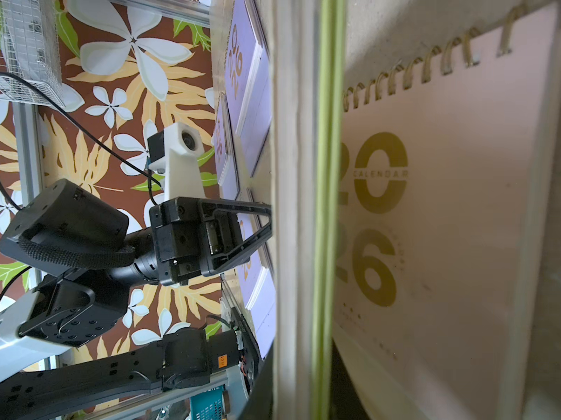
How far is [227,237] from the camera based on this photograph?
0.760 feet

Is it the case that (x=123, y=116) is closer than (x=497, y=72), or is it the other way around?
(x=497, y=72)

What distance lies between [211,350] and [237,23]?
20.27 inches

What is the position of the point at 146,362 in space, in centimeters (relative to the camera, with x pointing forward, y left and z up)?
(42.0, 22.4, -24.1)

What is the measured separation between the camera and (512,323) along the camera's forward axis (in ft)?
0.226

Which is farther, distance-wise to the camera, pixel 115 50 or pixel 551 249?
pixel 115 50

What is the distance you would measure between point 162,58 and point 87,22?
0.165 m

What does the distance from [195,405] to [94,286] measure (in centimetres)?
77.0

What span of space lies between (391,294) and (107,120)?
0.778 meters

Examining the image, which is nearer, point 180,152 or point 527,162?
point 527,162

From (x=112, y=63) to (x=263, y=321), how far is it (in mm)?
718

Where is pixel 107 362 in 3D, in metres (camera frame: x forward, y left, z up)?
(0.409, 0.278, -0.230)

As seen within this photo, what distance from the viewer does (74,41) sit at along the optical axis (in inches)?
24.41

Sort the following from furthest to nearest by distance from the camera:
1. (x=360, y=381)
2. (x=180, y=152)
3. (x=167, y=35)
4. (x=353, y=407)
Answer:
(x=167, y=35) → (x=180, y=152) → (x=360, y=381) → (x=353, y=407)

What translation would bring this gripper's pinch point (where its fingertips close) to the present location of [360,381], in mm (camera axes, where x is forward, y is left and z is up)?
(43, -40, -46)

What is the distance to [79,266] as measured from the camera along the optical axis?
21.4cm

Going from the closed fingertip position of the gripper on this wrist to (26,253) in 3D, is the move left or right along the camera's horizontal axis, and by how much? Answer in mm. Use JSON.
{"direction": "left", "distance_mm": 200}

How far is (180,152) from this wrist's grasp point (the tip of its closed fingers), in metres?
0.224

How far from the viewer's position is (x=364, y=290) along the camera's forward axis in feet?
0.424

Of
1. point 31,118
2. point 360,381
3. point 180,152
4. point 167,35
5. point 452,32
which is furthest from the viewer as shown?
point 167,35

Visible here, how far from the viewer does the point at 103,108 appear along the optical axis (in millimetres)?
648

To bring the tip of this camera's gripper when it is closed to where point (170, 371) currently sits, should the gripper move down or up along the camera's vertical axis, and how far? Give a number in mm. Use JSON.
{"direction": "down", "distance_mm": 205}

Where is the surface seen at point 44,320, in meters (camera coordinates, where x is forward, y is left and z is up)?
(0.238, 0.216, -0.095)

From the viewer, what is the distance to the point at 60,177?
2.046ft

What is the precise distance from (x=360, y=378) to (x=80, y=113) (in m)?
0.800

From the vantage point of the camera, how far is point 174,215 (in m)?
0.207

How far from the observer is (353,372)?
14.3 cm
